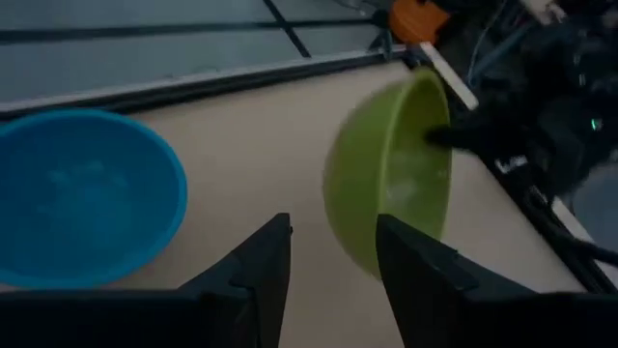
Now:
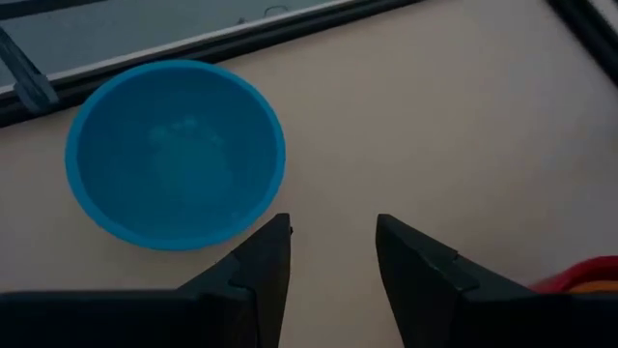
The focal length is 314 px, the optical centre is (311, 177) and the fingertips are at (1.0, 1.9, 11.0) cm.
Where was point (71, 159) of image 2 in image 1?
out of view
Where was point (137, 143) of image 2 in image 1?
[31, 185]
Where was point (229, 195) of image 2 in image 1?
[129, 235]
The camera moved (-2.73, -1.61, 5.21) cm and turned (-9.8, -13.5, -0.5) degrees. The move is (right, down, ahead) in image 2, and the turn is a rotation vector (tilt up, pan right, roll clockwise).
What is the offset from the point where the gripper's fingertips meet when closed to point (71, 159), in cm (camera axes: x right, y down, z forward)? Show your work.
Same point in image 1: out of view, so can't triangulate
Depth by eye ≈ 21.2 cm
Right of the camera ≈ -16.4 cm
Down from the camera ≈ -1.3 cm
From the fingertips = (right, down, depth) - fingertips = (-16.4, -1.3, 21.2) - (1.0, 1.9, 11.0) = (-17.4, -3.2, 10.2) cm
Between the fingers? no
